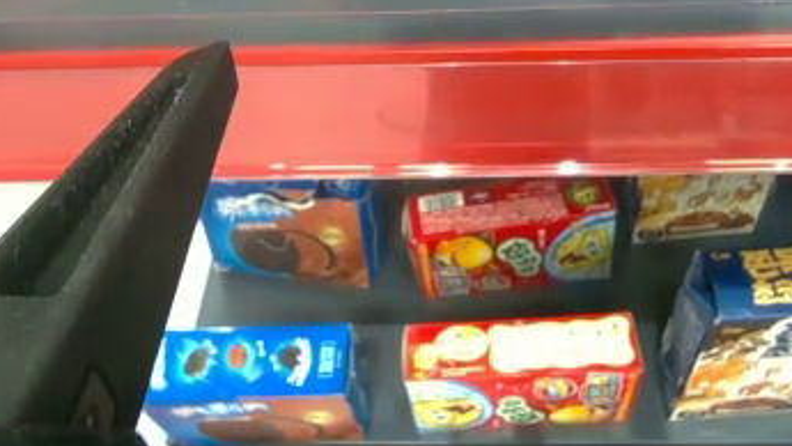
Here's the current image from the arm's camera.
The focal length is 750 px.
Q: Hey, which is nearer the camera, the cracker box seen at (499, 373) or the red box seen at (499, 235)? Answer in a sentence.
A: Pretty sure it's the cracker box.
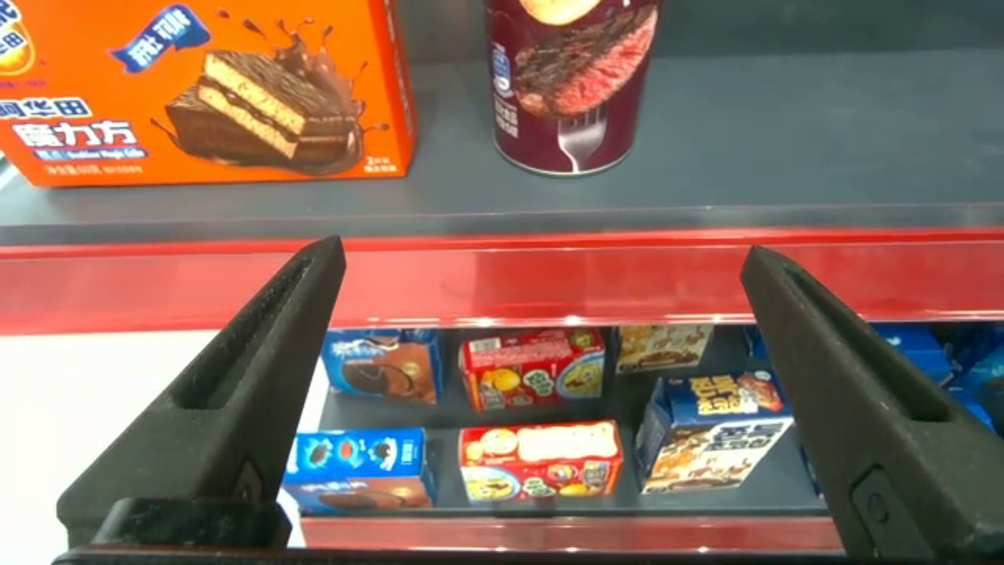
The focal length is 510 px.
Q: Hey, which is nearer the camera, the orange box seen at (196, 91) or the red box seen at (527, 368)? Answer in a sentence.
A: Pretty sure it's the orange box.
